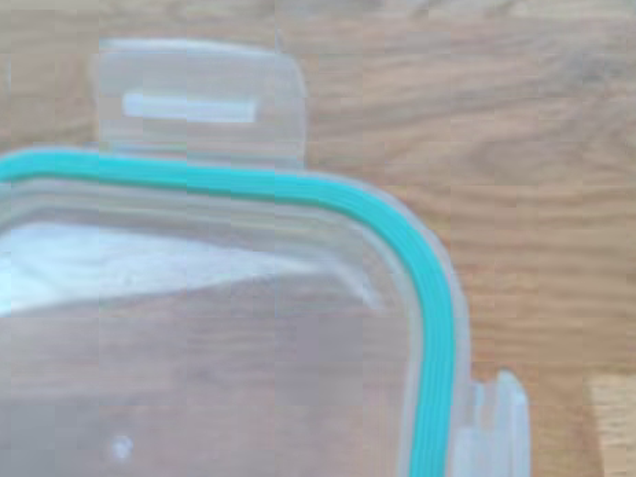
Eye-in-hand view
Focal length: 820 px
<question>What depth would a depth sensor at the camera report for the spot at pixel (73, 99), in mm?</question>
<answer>roughly 209 mm</answer>
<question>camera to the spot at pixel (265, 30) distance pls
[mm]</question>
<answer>roughly 223 mm</answer>
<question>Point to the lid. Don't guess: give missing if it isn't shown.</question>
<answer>(180, 344)</answer>
